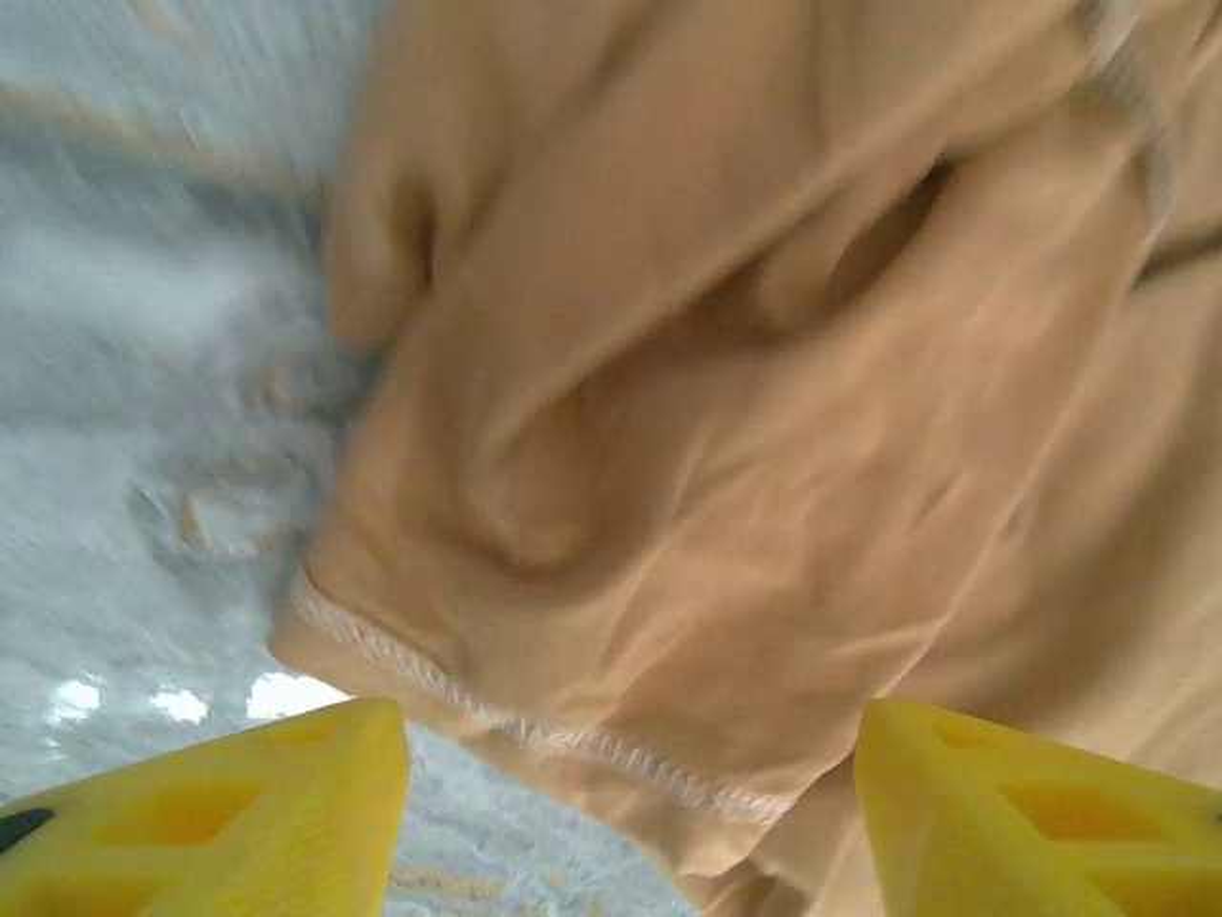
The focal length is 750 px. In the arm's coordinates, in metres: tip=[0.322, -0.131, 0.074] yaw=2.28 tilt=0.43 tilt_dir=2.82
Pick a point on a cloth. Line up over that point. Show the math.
Cloth: pixel (795, 319)
Spot straight below the gripper: (567, 646)
Error right in the picture ≈ 0.036 m
Error up in the picture ≈ 0.050 m
Picture right, in the arm's axes = (cos(yaw), sin(yaw)) = (cos(2.28), sin(2.28)) = (-0.651, 0.759)
Picture up, in the arm's axes = (-sin(yaw), cos(yaw)) = (-0.759, -0.651)
Move = error right × picture right + error up × picture up = 0.036 × (-0.651, 0.759) + 0.050 × (-0.759, -0.651) = (-0.061, -0.005) m
New position = tip + move = (0.322, -0.131) + (-0.061, -0.005) = (0.261, -0.136) m
Length of the move = √((-0.061)² + (-0.005)²) = 0.061 m
Lined up before the move (within 0.02 m)? 0.061 ≥ 0.02, so no
